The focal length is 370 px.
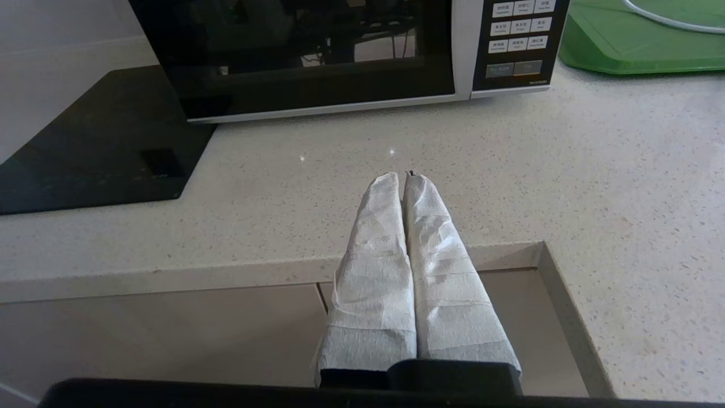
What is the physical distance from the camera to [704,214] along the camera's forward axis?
1.071 ft

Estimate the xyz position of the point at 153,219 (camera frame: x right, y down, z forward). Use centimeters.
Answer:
(-22.7, 1.5, 39.1)

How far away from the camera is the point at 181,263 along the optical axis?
347 millimetres

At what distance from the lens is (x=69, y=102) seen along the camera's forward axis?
25.02 inches

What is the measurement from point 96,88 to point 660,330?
0.851 meters

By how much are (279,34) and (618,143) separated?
16.06 inches

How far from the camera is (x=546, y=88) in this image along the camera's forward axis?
47.2 centimetres

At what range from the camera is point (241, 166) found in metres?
0.432

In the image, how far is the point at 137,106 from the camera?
571 mm

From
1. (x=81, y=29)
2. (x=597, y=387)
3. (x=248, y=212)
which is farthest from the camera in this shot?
(x=81, y=29)

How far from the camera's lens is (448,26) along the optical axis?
415 mm

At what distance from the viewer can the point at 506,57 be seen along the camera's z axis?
0.443m

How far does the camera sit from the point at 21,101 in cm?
67.9

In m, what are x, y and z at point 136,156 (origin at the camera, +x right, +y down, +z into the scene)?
(-0.300, -0.064, 0.477)

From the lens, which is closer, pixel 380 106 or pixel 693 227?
pixel 693 227

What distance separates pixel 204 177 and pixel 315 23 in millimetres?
220

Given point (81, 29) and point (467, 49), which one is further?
point (81, 29)

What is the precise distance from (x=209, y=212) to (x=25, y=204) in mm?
265

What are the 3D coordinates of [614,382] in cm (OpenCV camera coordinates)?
(17.2, 12.1, 24.8)

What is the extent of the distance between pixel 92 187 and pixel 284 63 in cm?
28.4

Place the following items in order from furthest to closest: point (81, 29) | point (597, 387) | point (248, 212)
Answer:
1. point (81, 29)
2. point (248, 212)
3. point (597, 387)

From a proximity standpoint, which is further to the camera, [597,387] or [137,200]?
[137,200]

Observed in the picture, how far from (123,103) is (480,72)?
554mm
